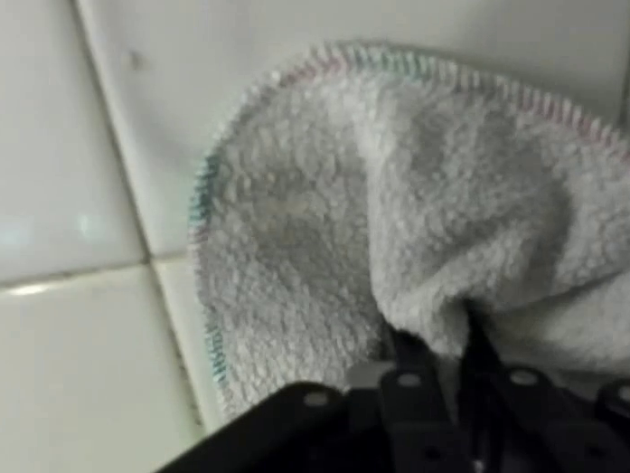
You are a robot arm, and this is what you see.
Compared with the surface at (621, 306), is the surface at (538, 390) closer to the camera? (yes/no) Yes.
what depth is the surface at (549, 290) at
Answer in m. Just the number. 0.153
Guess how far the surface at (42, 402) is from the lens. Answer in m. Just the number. 0.167
